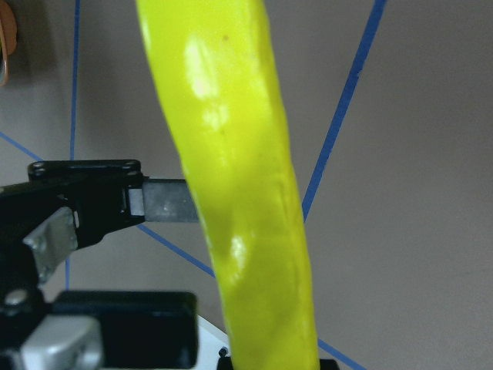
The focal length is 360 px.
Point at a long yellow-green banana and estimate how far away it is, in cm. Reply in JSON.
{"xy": [209, 49], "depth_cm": 9.5}
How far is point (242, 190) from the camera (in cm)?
11.2
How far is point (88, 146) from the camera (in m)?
0.551
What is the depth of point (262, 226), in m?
0.116
